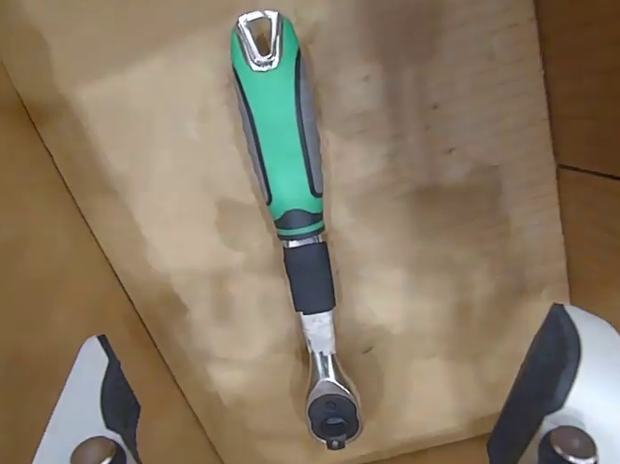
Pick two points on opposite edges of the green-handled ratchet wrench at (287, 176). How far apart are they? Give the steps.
Physical span ≈ 21.2 cm
Opposite edges: (259, 11), (334, 450)
Span in the image = √((334 - 259)² + (450 - 11)²) = 445 px
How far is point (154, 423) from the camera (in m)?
0.226
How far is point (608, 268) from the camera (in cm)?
17.5
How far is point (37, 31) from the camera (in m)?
0.177
